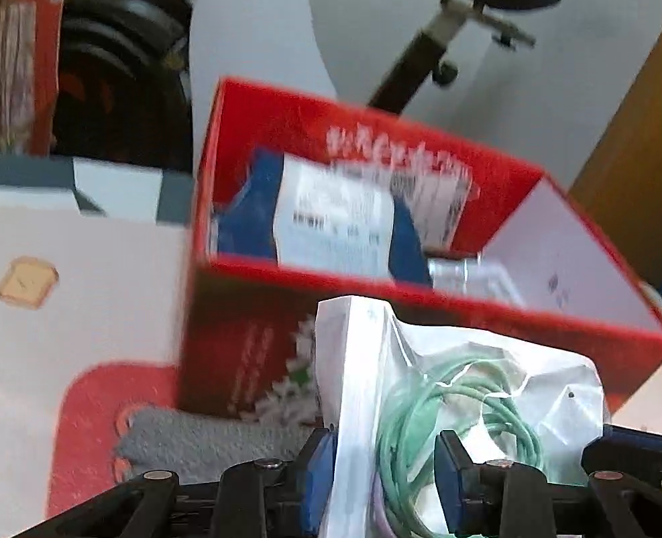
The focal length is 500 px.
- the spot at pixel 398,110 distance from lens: 937 mm.
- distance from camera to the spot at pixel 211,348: 211 mm.
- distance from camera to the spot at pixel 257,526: 72 mm.
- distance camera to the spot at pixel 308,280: 195 mm.
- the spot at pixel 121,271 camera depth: 347 mm.
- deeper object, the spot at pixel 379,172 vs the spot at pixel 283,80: The spot at pixel 283,80.
